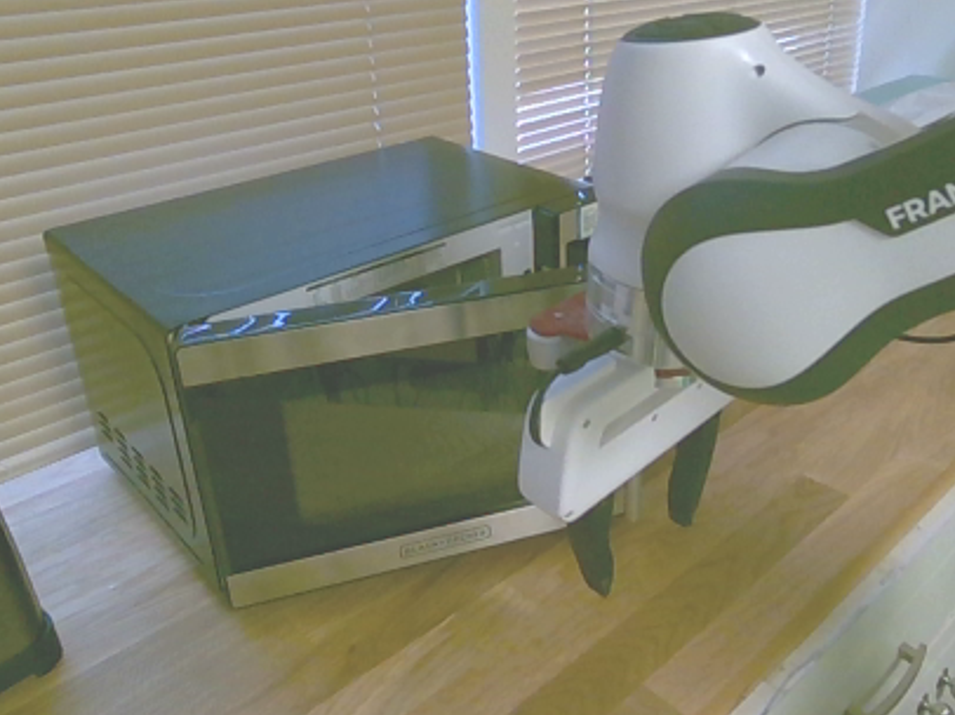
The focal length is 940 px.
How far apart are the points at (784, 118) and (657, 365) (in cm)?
14.7
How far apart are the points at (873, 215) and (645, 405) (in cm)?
22.9
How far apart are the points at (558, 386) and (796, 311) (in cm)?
16.6
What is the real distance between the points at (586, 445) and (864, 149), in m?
0.20
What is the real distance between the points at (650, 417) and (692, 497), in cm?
12.4
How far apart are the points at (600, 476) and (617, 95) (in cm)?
20.6
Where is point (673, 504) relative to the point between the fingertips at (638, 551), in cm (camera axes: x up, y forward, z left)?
2.6, 2.2, -2.6
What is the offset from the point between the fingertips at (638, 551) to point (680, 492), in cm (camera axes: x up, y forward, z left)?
3.6, 1.3, -3.0
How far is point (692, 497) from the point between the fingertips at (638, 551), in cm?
5.1
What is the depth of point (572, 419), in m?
0.48
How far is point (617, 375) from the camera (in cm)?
50.1
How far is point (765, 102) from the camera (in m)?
0.44
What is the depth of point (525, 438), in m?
0.50
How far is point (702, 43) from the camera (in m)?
0.43
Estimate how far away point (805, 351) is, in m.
0.35
